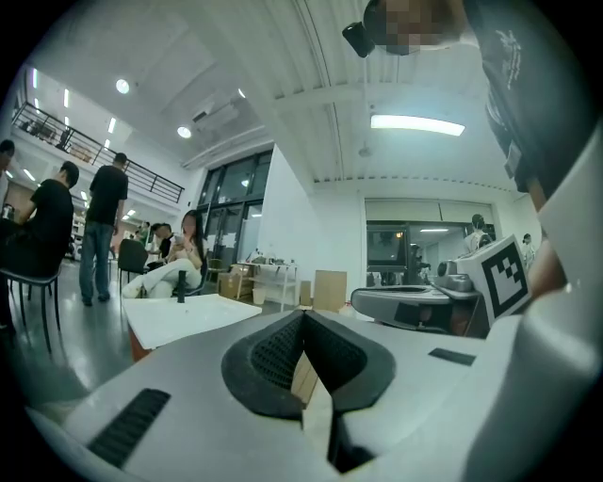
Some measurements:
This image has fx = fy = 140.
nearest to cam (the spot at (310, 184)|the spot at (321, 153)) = spot at (321, 153)
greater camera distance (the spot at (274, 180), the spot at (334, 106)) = spot at (274, 180)
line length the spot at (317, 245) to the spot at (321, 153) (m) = 1.69
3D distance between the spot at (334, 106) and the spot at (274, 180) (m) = 2.51
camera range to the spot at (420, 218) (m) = 2.42
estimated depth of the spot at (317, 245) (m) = 2.82
